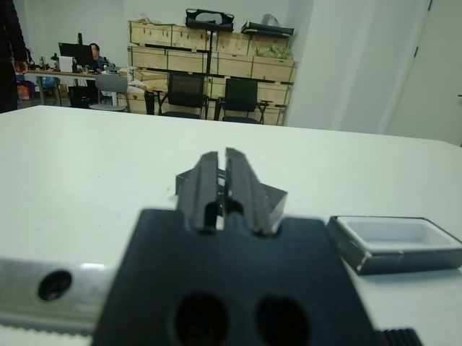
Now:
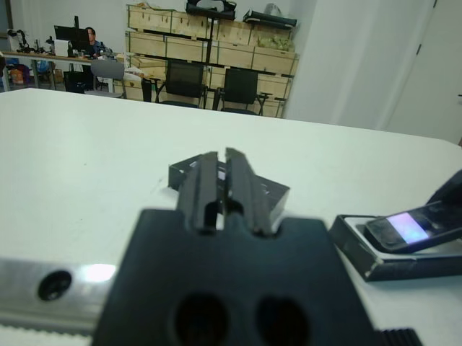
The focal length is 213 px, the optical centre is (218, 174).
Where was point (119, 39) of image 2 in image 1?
[122, 54]
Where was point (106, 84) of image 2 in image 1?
[110, 97]
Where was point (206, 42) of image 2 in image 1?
[206, 54]
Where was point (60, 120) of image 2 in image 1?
[70, 135]
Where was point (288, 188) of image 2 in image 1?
[286, 193]
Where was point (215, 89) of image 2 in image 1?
[216, 99]
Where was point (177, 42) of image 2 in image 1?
[177, 55]
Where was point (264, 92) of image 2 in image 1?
[264, 100]
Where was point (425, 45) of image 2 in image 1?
[422, 47]
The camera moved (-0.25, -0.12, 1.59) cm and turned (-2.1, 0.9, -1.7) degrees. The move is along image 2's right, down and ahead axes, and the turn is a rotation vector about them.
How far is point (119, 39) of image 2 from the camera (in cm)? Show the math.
In image 1: (122, 54)
Lens distortion: small
Without the rotation = (122, 54) rotated by (2.1, -0.9, 1.7) degrees = (120, 40)
Parallax in x = 120 - 119 = 1 px, too small to triangulate
Estimated depth ≈ 306.4 cm
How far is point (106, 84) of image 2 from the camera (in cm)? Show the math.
In image 1: (110, 97)
Lens distortion: small
Without the rotation = (110, 97) rotated by (2.1, -0.9, 1.7) degrees = (107, 84)
Parallax in x = 107 - 106 = 1 px, too small to triangulate
Estimated depth ≈ 242.7 cm
